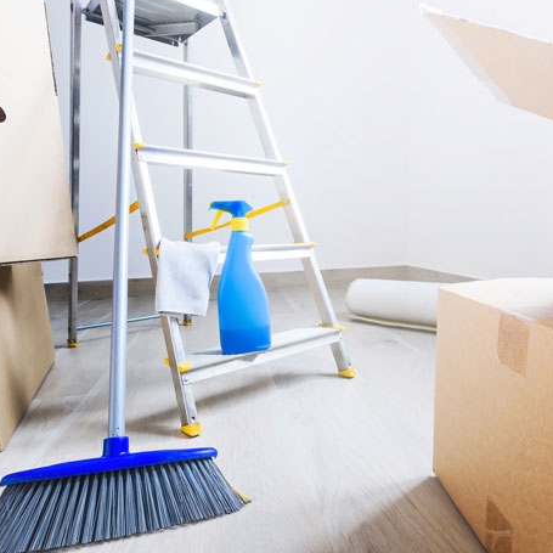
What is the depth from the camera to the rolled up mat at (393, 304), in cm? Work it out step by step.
Edges: (345, 295), (437, 306)
True span across the line of sight ~ 31.4 cm
Apparent span = sqrt((437 - 345)**2 + (306 - 295)**2) = 93 px
Focal length ~ 440 px
Distance from the camera = focal length * true span / apparent span = 440 * 31.4 / 93 = 148.6 cm
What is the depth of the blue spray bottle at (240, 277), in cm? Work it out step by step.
Edges: (236, 200), (246, 354)
True span across the line of sight ~ 31.1 cm
Apparent span = sqrt((246 - 236)**2 + (354 - 200)**2) = 154 px
Distance from the camera = focal length * true span / apparent span = 440 * 31.1 / 154 = 88.9 cm
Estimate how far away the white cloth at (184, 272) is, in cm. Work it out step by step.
Edges: (188, 241), (188, 315)
True span across the line of sight ~ 13.4 cm
Apparent span = 315 - 241 = 74 px
Distance from the camera = focal length * true span / apparent span = 440 * 13.4 / 74 = 79.7 cm
